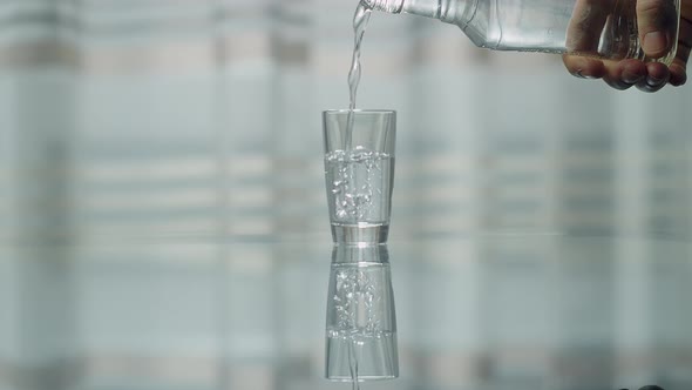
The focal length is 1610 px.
1. Find the depth of the glass base at [360, 233]. Use millimeters.
1013 mm
2. Find the depth of the glass rim at [358, 111]. Use millimeters.
1004 mm
3. Find the depth of the spot at [637, 14]. Use millimeters.
964 mm
